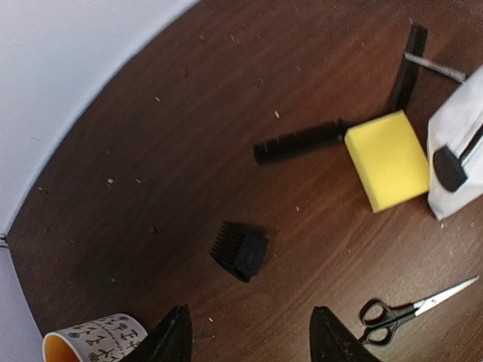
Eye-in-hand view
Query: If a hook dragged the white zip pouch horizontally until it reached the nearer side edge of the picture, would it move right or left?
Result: Right.
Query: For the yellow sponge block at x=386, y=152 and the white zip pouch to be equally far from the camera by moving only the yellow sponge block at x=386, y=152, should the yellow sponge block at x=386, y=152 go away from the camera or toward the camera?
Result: Toward the camera.
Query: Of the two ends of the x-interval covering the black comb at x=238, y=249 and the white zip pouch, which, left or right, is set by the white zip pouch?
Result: Right.
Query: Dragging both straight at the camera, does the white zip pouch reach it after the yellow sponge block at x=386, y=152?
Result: No.
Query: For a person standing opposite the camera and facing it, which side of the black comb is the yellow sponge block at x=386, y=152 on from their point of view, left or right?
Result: Left.
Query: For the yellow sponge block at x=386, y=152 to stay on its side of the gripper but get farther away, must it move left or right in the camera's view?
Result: Right.
